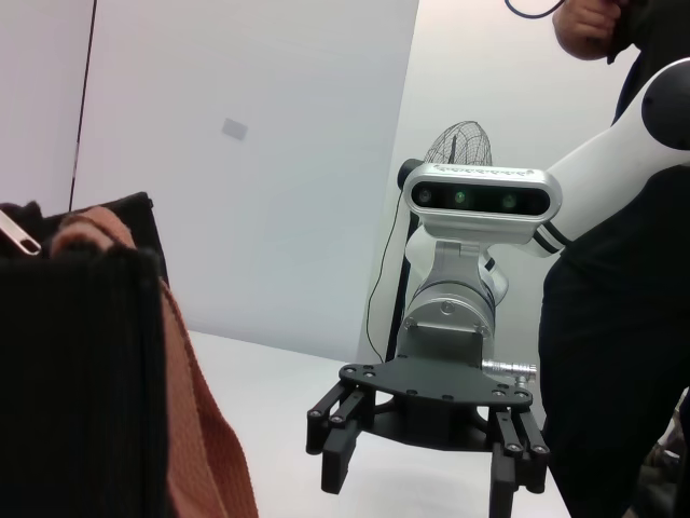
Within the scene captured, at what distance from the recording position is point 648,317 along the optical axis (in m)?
0.815

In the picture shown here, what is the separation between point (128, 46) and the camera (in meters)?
0.800

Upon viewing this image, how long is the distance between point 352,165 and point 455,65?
1385 millimetres

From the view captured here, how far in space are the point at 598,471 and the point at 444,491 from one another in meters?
0.514

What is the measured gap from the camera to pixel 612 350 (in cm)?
85.1

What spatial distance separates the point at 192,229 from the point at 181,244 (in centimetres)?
2.4

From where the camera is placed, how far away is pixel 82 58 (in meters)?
0.799

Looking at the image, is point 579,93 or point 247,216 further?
point 579,93

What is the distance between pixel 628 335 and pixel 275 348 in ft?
1.458

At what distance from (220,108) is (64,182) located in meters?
0.214

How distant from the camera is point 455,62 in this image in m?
2.054

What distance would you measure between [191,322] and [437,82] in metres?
1.477

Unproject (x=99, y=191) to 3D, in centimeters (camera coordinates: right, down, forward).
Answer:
(-29.9, -8.8, 83.0)

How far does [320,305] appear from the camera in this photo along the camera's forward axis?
835 millimetres

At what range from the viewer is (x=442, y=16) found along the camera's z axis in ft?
6.660

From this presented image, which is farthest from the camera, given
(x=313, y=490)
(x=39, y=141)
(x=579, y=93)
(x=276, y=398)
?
(x=579, y=93)

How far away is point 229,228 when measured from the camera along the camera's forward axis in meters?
0.829

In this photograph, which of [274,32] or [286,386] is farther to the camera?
[274,32]

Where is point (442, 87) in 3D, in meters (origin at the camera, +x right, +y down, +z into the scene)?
(0.330, -0.549, 2.077)

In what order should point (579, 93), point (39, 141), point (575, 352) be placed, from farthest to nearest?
point (579, 93) → point (575, 352) → point (39, 141)

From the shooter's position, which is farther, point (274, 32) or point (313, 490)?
point (274, 32)

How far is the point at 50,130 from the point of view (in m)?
0.766

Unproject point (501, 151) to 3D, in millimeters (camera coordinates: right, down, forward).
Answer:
(517, -348, 2081)
